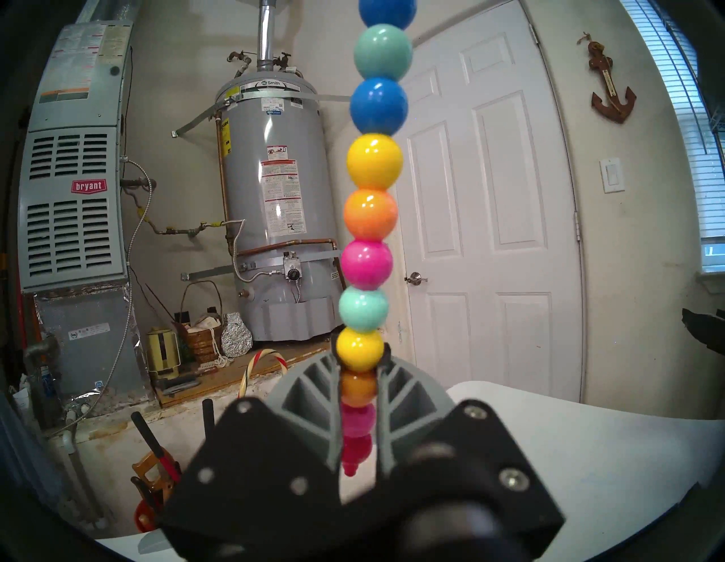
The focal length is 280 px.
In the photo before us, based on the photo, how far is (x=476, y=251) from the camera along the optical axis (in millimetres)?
1196

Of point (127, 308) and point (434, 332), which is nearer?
point (127, 308)

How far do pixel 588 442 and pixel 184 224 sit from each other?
188.7cm

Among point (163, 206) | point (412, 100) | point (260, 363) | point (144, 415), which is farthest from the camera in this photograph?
point (163, 206)

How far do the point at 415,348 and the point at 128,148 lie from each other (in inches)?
78.24

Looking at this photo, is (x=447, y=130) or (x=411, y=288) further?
(x=411, y=288)

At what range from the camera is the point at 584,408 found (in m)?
0.33

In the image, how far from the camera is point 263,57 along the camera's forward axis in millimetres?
1502

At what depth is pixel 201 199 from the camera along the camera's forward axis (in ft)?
5.25

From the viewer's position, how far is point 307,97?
4.589 feet

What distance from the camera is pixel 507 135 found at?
102.7 centimetres

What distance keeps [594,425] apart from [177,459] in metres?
1.16

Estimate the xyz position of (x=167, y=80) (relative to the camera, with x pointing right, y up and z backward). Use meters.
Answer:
(-1.219, 1.258, -1.431)

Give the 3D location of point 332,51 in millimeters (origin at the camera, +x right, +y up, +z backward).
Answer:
(-178, 1472, -1595)

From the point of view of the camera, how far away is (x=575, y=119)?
808 millimetres

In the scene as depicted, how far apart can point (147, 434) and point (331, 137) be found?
5.731 ft

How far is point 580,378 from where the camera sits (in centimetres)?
93.2

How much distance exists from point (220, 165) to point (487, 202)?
131.5 cm

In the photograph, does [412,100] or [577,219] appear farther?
[412,100]

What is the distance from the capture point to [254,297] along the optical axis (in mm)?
1384

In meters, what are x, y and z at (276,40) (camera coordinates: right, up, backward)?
(-0.714, 2.041, -2.029)

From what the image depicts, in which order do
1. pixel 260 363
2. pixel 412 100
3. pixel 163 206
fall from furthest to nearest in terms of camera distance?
1. pixel 163 206
2. pixel 412 100
3. pixel 260 363

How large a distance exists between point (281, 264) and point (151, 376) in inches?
28.72
